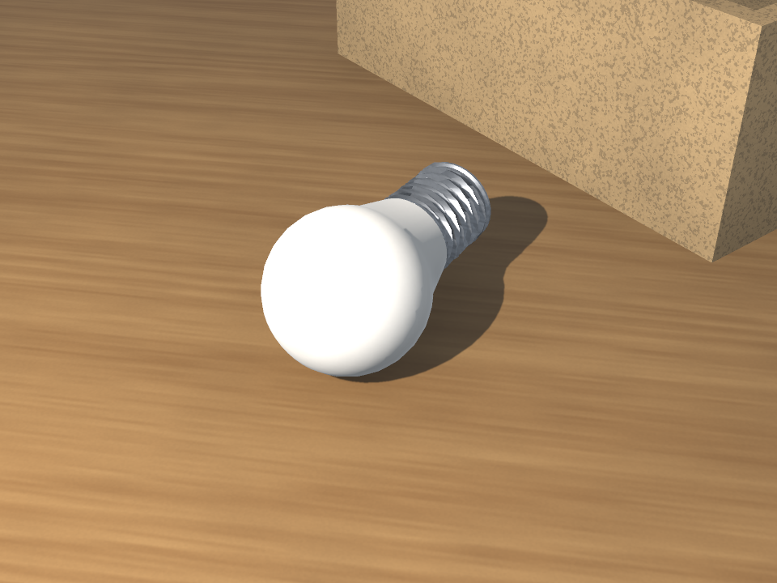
depth of the bulb at pixel (369, 271) = 251 mm
est. distance the spot at pixel (147, 0) to the bulb at pixel (369, 271) = 306 mm
the spot at pixel (376, 303) distance to camera = 251 mm
range to the spot at pixel (22, 556) = 229 mm
depth of the spot at pixel (377, 130) = 392 mm
the spot at pixel (375, 44) → the spot at pixel (376, 303) length = 202 mm
